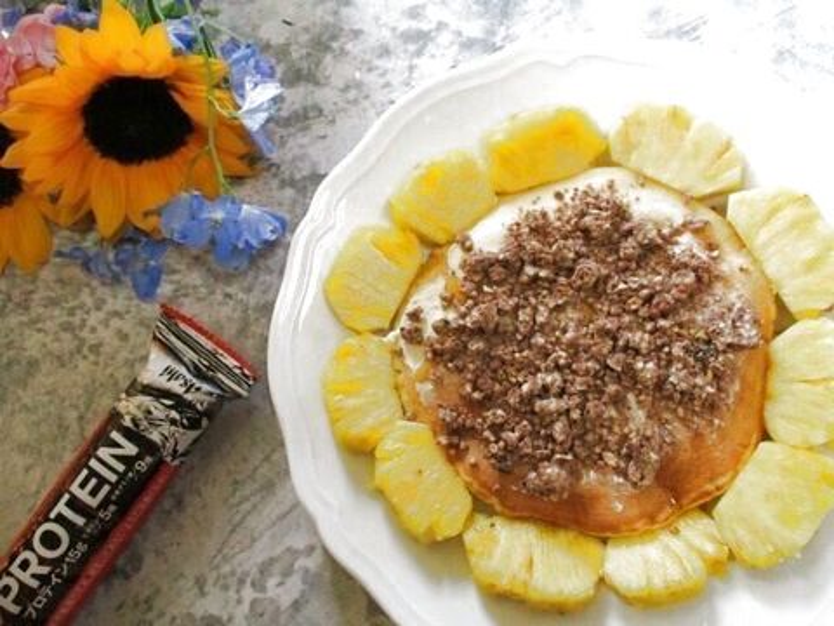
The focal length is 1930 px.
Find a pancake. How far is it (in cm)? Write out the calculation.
Location: (681, 440)
Opposite edges: (400, 381), (765, 374)
Size in the image = √((765 - 400)² + (381 - 374)²) = 365 px
Physical size ≈ 13.8 cm
Depth = focal length × physical size / size in the image = 1930 × 13.8 / 365 = 73.0 cm
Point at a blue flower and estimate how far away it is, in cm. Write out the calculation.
Location: (221, 228)
Opposite edges: (162, 218), (285, 233)
Size in the image = √((285 - 162)² + (233 - 218)²) = 124 px
Physical size ≈ 5.2 cm
Depth = focal length × physical size / size in the image = 1930 × 5.2 / 124 = 80.9 cm
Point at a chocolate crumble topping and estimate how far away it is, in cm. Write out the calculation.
Location: (586, 341)
Opposite edges: (440, 407), (742, 296)
Size in the image = √((742 - 440)² + (407 - 296)²) = 322 px
Physical size ≈ 12.3 cm
Depth = focal length × physical size / size in the image = 1930 × 12.3 / 322 = 73.7 cm
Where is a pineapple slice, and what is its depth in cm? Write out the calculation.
Location: (534, 562)
Opposite edges: (464, 543), (598, 579)
Size in the image = √((598 - 464)² + (579 - 543)²) = 139 px
Physical size ≈ 5.1 cm
Depth = focal length × physical size / size in the image = 1930 × 5.1 / 139 = 70.8 cm
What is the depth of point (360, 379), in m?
0.74
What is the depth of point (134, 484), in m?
0.77
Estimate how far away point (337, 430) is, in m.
0.73
